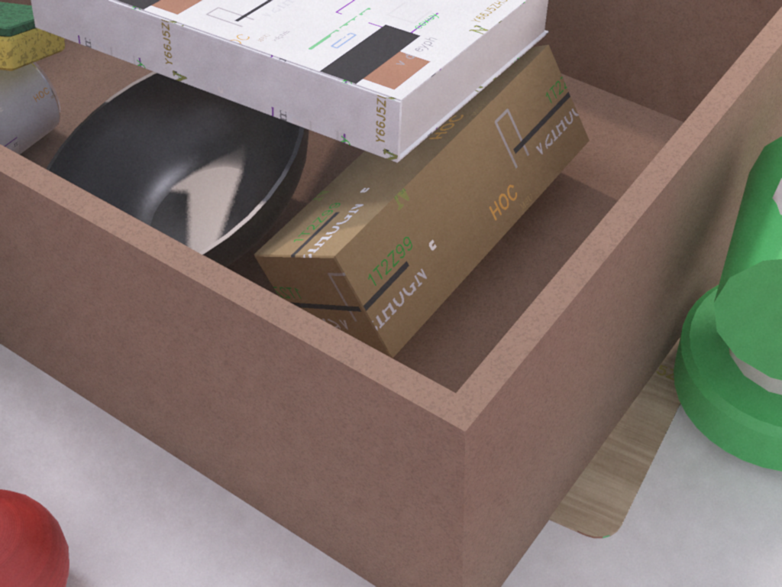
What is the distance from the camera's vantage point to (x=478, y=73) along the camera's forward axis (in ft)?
2.16

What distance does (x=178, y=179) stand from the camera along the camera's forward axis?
76.3cm

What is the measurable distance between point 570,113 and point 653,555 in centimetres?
27.3

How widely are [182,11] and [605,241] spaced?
282 millimetres

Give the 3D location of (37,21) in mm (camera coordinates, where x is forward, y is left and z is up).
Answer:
(701, 205, 158)

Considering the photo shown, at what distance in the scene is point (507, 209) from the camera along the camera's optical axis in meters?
0.69

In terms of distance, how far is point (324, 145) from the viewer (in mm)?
797

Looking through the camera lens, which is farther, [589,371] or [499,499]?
[589,371]

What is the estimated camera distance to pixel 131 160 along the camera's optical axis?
0.77 m

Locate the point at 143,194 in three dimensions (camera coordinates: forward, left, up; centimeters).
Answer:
(76.3, 15.6, 6.2)

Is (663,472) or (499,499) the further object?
(663,472)

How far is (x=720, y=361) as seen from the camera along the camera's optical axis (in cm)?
62.3

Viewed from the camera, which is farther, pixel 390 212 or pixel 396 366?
pixel 390 212

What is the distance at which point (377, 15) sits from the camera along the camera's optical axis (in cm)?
65.2

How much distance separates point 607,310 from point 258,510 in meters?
0.21

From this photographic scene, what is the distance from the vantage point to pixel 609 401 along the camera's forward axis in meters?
0.61

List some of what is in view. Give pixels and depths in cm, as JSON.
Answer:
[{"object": "box", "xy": [427, 209], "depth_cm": 64.7}]

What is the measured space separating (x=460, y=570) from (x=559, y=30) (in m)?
0.43
